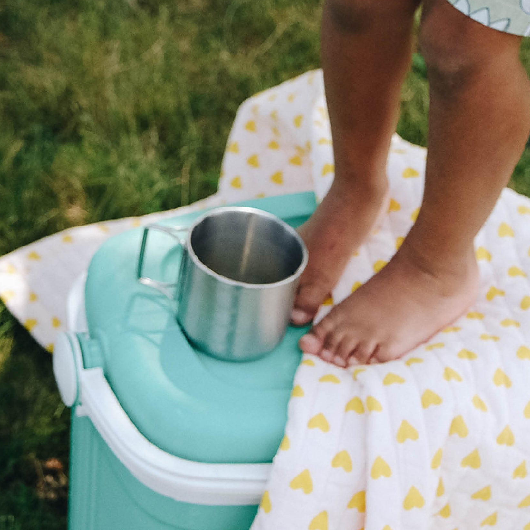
Check whether the width of the cooler lid @ [173, 365] is under 0.38 ft. True or false?
false

camera to the cooler lid @ [173, 365] distance pls
In feet, please. No need to be exact. Leave out the unit.
4

